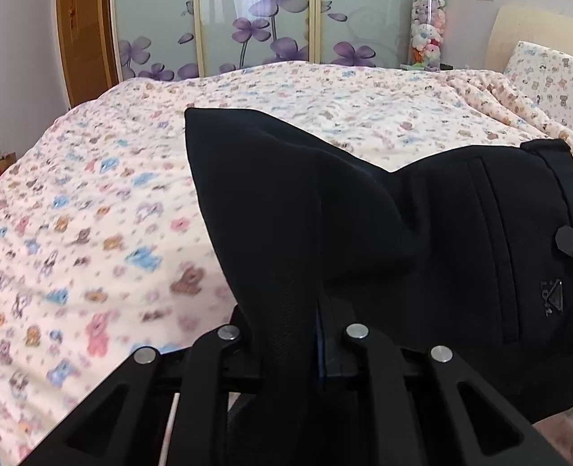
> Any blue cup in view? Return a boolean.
false
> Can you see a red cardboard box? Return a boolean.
false
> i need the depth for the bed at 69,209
about 35.5 cm
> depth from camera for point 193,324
about 22.7 cm
